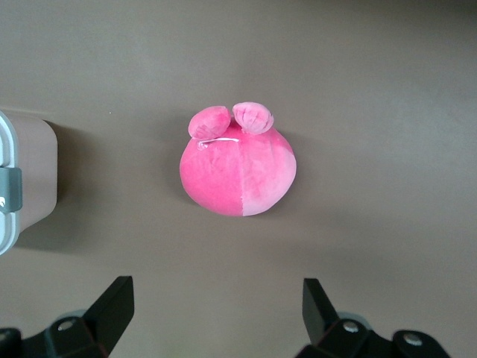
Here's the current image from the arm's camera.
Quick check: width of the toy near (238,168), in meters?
Maybe 0.179 meters.
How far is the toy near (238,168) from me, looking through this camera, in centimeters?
The toy near (238,168) sits about 41.3 centimeters away.
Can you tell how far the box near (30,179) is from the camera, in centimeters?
Depth: 46.0 centimeters.
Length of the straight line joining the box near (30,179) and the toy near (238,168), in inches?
That's roughly 13.3 inches.
